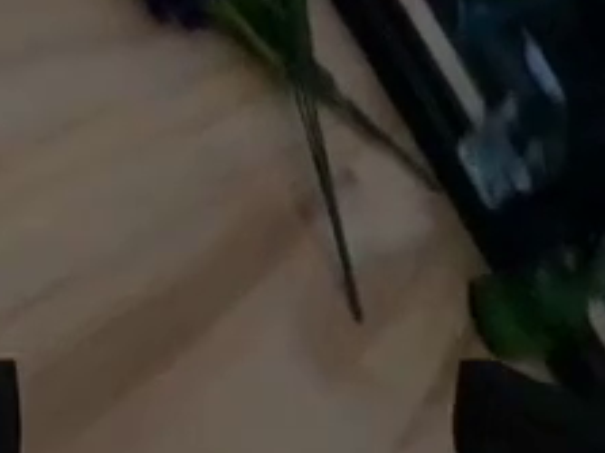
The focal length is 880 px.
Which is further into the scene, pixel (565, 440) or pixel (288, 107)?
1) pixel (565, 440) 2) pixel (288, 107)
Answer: 2) pixel (288, 107)
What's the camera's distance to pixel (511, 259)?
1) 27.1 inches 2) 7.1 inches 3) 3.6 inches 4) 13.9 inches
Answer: 1) 27.1 inches
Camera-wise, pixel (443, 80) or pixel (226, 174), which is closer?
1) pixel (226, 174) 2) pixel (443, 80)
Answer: 1) pixel (226, 174)
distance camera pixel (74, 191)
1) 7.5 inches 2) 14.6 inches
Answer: 2) 14.6 inches
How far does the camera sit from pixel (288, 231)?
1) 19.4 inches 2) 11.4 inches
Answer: 1) 19.4 inches
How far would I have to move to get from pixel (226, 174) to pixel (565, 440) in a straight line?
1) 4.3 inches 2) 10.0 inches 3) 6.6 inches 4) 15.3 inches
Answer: 4) 15.3 inches
